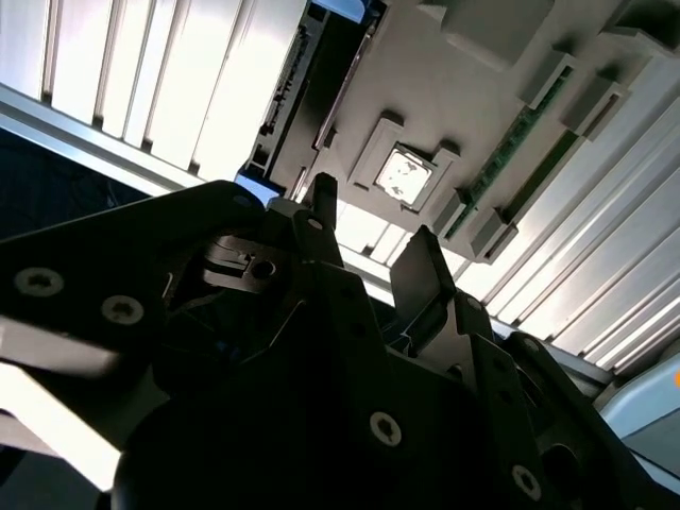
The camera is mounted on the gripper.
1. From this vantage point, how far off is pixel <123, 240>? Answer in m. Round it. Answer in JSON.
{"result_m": 0.08}
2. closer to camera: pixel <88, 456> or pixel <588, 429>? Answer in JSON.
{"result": "pixel <88, 456>"}
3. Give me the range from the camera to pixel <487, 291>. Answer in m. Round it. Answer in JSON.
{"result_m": 0.38}
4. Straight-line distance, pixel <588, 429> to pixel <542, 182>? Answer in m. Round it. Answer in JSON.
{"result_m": 0.24}
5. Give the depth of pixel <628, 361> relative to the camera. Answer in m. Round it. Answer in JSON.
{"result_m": 0.41}
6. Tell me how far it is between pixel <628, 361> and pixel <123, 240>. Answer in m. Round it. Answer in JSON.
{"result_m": 0.47}
